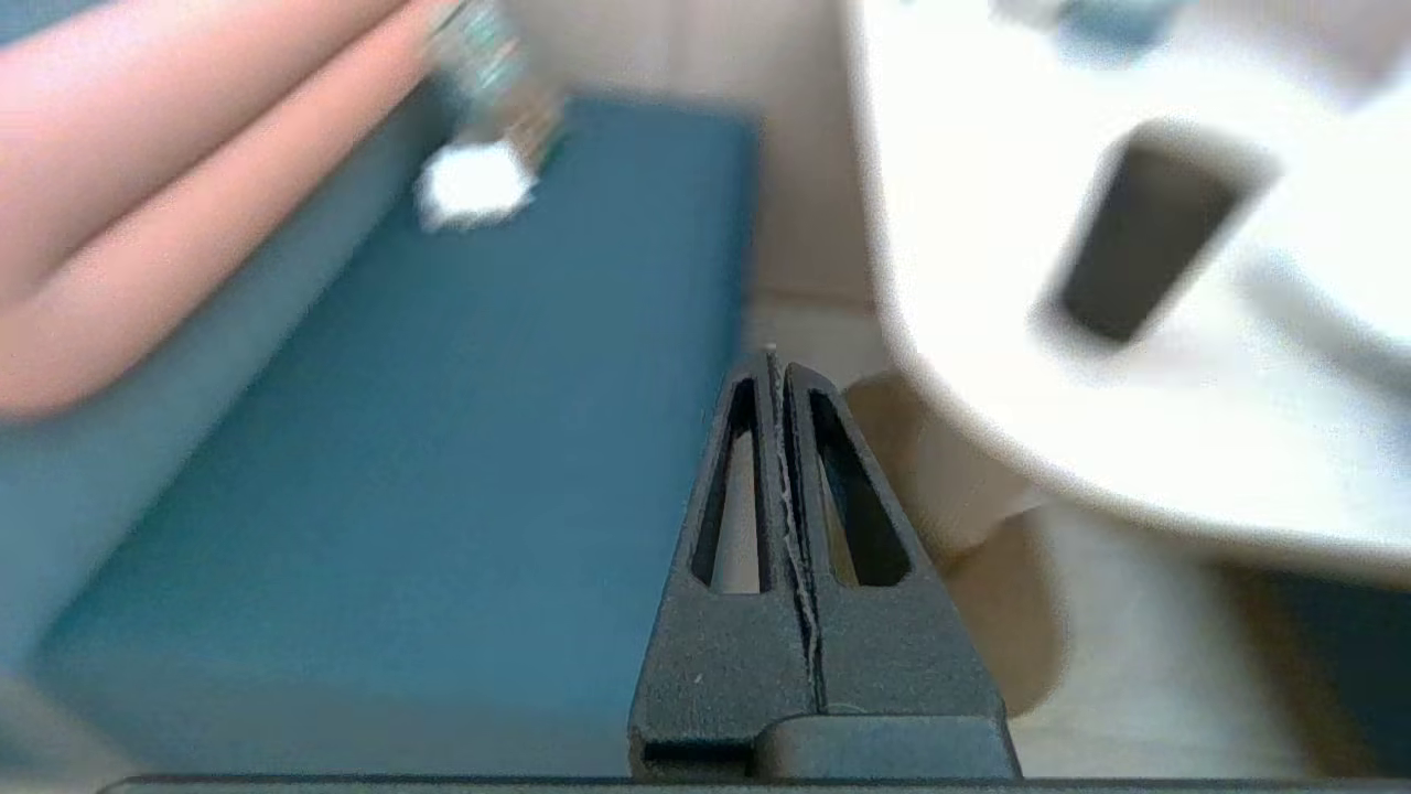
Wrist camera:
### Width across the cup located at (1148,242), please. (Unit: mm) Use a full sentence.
Edge to edge, the cup located at (1148,242) spans 62mm.

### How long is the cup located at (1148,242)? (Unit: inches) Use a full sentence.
At full length, the cup located at (1148,242) measures close to 4.5in.

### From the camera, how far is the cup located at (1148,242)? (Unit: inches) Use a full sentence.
Relative to the camera, the cup located at (1148,242) sits at a depth of 16.2in.

